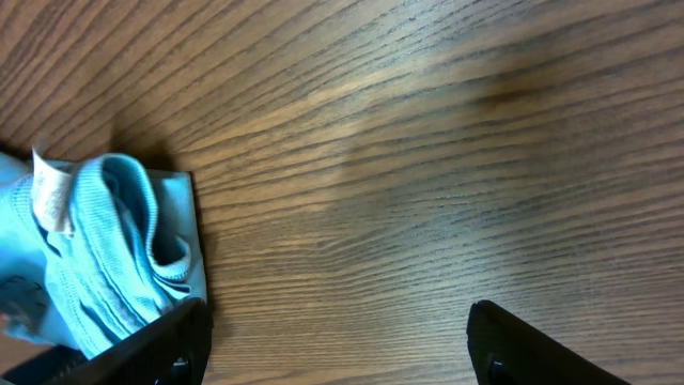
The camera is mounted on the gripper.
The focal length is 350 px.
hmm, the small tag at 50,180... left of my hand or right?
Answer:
Left.
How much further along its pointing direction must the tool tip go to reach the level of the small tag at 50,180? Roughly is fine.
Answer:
9 centimeters.
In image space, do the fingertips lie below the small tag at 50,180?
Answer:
Yes.
